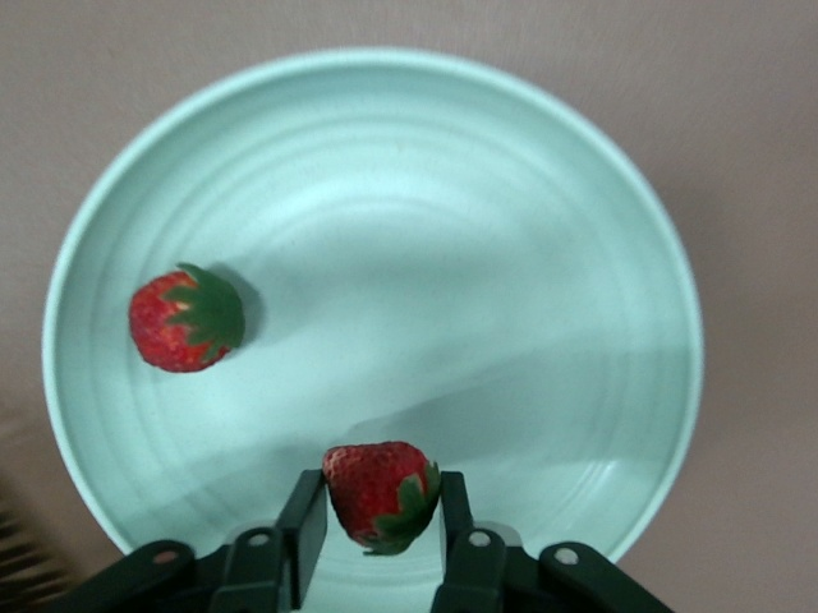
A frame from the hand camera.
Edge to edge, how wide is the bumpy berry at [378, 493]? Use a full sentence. Side to side, the width of the bumpy berry at [378, 493] is about 3.2cm.
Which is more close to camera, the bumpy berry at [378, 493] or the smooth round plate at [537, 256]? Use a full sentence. In the comparison between the bumpy berry at [378, 493] and the smooth round plate at [537, 256], the closer to the camera is the bumpy berry.
